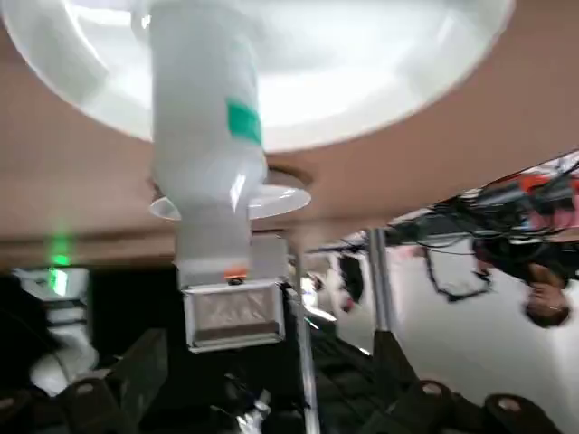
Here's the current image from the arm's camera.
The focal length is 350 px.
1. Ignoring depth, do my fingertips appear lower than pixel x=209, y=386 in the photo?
no
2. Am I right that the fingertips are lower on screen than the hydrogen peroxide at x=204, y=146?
yes
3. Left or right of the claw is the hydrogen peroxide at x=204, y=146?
left
